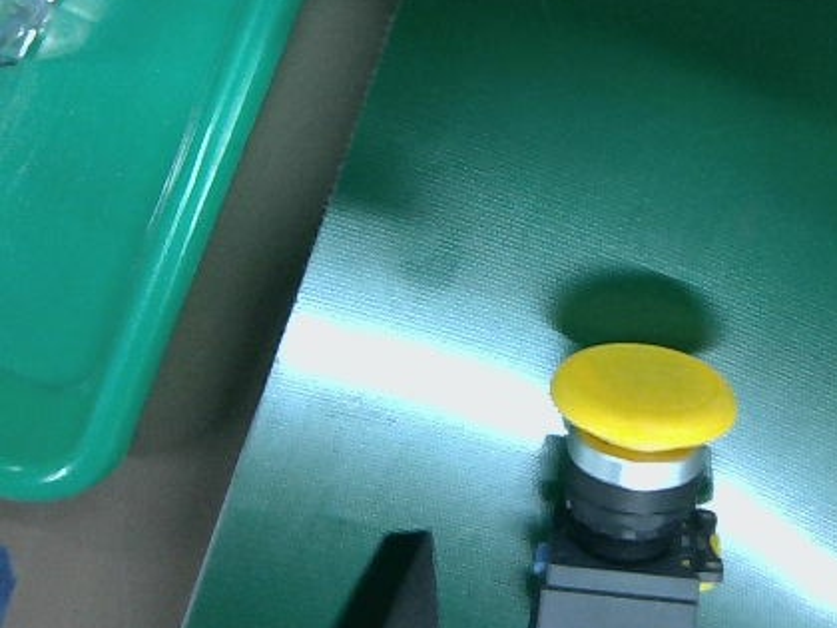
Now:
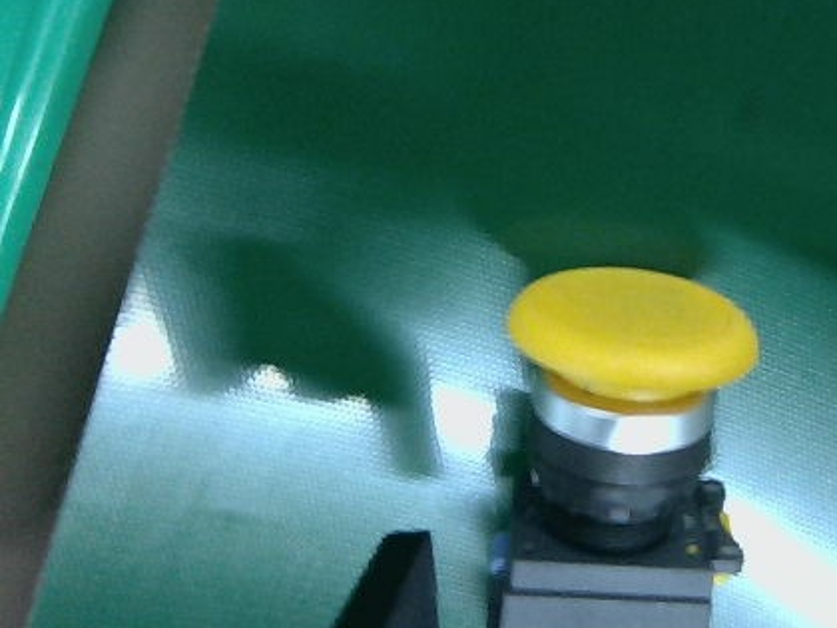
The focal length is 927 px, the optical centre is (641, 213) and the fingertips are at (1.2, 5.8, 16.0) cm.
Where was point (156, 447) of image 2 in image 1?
[292, 468]
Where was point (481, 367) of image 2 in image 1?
[532, 415]
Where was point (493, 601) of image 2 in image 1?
[534, 593]
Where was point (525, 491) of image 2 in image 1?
[561, 512]
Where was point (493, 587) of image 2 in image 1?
[535, 583]
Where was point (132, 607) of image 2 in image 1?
[268, 586]
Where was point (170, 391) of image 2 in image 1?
[304, 428]
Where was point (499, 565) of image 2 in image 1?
[540, 567]
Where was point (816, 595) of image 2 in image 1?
[806, 573]
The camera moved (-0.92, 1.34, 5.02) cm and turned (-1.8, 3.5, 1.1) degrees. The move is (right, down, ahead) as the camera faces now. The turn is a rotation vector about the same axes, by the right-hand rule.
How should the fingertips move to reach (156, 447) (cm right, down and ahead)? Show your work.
Same point in image 1: (292, 468)
Lens distortion: small
Without the rotation = (292, 468) rotated by (1.8, -3.5, -1.1) degrees = (234, 450)
Disparity in x = 234 - 156 = 78 px
Pixels from centre = 234 - 641 = -407 px
Depth = (focal length · move right - pixels from centre · move ahead) / disparity = (927 · (-0.92) - (-407) · 5.02) / 78 = (-852.84 - (-2043.14)) / 78 = 1190.3 / 78 = 15.3 cm
Right of the camera = (x - centre x) · depth / focal length = (156 - 641) · 15.3 / 927 = -8.0 cm
Down from the camera = (y - centre y) · depth / focal length = (447 - 213) · 15.3 / 927 = 3.9 cm
Offset = (right, down, depth) - fingertips = (-8.0, 3.9, 15.3) - (1.2, 5.8, 16.0) = (-9.2, -1.9, -0.7) cm
Between the fingers? no
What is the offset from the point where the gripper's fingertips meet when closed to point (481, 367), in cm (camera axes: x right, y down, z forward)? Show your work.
Same point in image 1: (532, 415)
Lens distortion: small
Without the rotation = (532, 415) rotated by (1.8, -3.5, -1.1) degrees = (479, 389)
Disparity in y = 389 - 367 = 22 px
Pixels from centre = 389 - 213 = 176 px
Depth = (focal length · move down - pixels from centre · move ahead) / disparity = (927 · 1.34 - 176 · 5.02) / 22 = (1242.18 - 883.52) / 22 = 358.66 / 22 = 16.3 cm
Right of the camera = (x - centre x) · depth / focal length = (481 - 641) · 16.3 / 927 = -2.8 cm
Down from the camera = (y - centre y) · depth / focal length = (367 - 213) · 16.3 / 927 = 2.7 cm
Offset = (right, down, depth) - fingertips = (-2.8, 2.7, 16.3) - (1.2, 5.8, 16.0) = (-4.0, -3.1, 0.3) cm
Between the fingers? no
